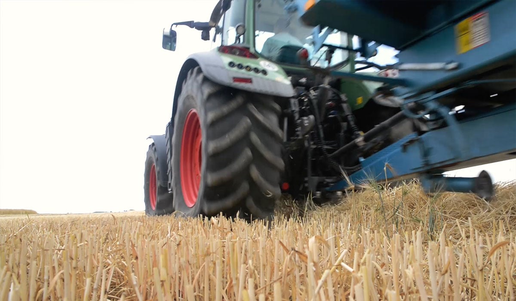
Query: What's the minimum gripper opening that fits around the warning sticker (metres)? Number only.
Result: 0.25
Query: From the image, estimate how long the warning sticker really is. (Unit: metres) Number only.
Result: 0.36
